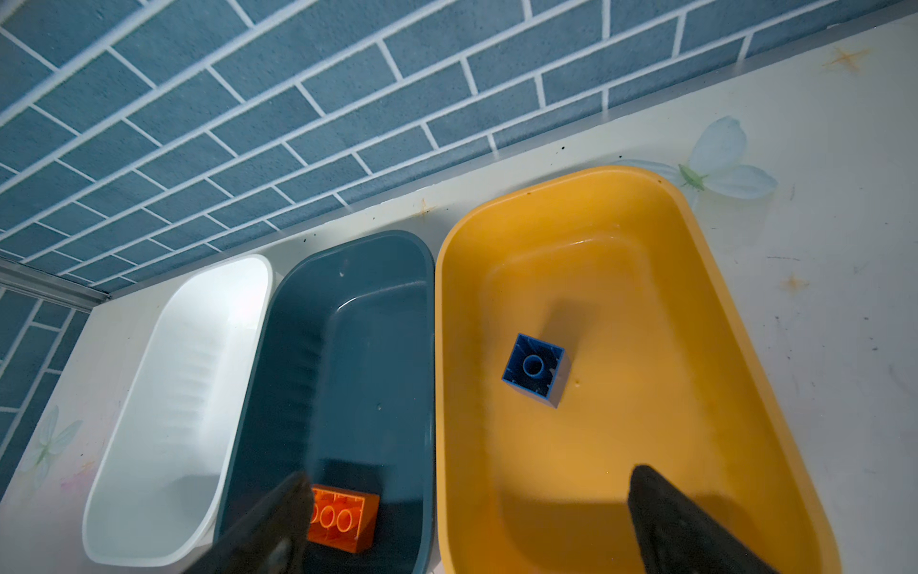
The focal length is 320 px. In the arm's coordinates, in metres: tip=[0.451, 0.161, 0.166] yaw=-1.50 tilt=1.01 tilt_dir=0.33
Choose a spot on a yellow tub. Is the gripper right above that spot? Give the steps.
Yellow tub: pixel (578, 264)
Spot straight below the gripper: (547, 483)
Error right in the image ≈ 0.045 m
Error up in the image ≈ 0.148 m
Image right, in the arm's axes = (cos(yaw), sin(yaw)) = (cos(-1.50), sin(-1.50)) = (0.071, -0.997)
Image up, in the arm's axes = (-sin(yaw), cos(yaw)) = (0.997, 0.071)
Move = error right × image right + error up × image up = 0.045 × (0.071, -0.997) + 0.148 × (0.997, 0.071) = (0.151, -0.034) m
Goal = tip + move = (0.451, 0.161) + (0.151, -0.034) = (0.602, 0.127) m
Length of the move = √(0.151² + (-0.034)²) = 0.155 m
Lined up (within 0.02 m)? 0.155 ≥ 0.02, so no
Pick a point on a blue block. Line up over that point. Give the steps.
Blue block: pixel (537, 371)
Spot straight below the gripper: (547, 483)
Error right in the image ≈ 0.005 m, ignoring height (the point only appears left of the landing spot because of the viewpoint)
Error up in the image ≈ 0.062 m
Image right, in the arm's axes = (cos(yaw), sin(yaw)) = (cos(-1.50), sin(-1.50)) = (0.071, -0.997)
Image up, in the arm's axes = (-sin(yaw), cos(yaw)) = (0.997, 0.071)
Move = error right × image right + error up × image up = 0.005 × (0.071, -0.997) + 0.062 × (0.997, 0.071) = (0.062, -0.001) m
Goal = tip + move = (0.451, 0.161) + (0.062, -0.001) = (0.513, 0.160) m
Length of the move = √(0.062² + (-0.001)²) = 0.062 m
Lined up to begin with (within 0.02 m)? 0.062 ≥ 0.02, so no
